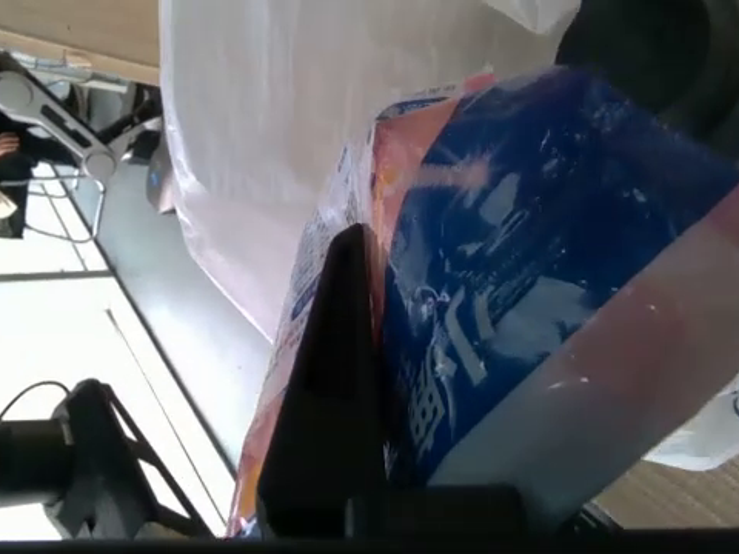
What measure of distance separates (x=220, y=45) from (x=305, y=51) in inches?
1.83

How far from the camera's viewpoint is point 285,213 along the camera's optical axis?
26.4cm

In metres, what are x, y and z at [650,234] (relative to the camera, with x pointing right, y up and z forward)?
(0.035, 0.005, 0.064)

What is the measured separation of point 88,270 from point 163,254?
2.443 ft

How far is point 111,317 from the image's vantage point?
2409 mm

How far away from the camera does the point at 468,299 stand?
77 mm

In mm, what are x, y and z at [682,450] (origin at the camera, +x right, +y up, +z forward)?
(120, -67, 199)

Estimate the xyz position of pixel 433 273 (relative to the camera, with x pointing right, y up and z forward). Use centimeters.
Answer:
(1.0, 0.1, 8.2)

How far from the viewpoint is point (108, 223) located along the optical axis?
9.072ft

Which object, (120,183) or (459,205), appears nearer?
(459,205)

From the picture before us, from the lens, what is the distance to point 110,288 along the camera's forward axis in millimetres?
2554

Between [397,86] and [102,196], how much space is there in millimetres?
3013

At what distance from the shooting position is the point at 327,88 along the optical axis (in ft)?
0.903

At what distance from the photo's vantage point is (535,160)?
0.071 m

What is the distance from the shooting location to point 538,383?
0.069 metres

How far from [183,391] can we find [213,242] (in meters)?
1.969

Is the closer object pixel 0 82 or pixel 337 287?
pixel 337 287

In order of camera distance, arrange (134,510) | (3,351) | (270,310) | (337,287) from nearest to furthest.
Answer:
(337,287) < (270,310) < (134,510) < (3,351)

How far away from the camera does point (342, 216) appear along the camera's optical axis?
0.132 metres

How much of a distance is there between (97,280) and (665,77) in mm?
2852

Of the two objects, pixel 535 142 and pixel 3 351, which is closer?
pixel 535 142

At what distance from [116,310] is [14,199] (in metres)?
0.770

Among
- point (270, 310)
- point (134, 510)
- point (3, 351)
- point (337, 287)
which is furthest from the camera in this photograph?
point (3, 351)
